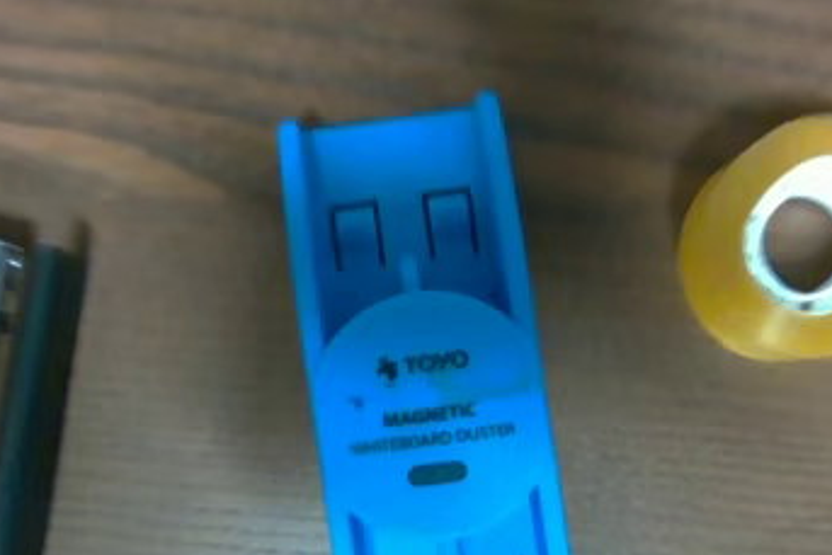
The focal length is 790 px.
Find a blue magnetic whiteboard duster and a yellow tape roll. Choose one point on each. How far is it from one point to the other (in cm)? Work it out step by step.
Blue magnetic whiteboard duster: at (399, 182), depth ≈ 18.8 cm
Yellow tape roll: at (830, 163), depth ≈ 18.0 cm
Offset across the image ≈ 9.9 cm
Depth offset = 18.8 - 18.0 = 0.8 cm
Total distance = √(offset across the image² + depth offset²) = √(9.9² + 0.8²) = 9.9 cm
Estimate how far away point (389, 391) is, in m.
0.170
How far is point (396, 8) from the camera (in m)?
0.199
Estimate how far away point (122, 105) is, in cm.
19.9
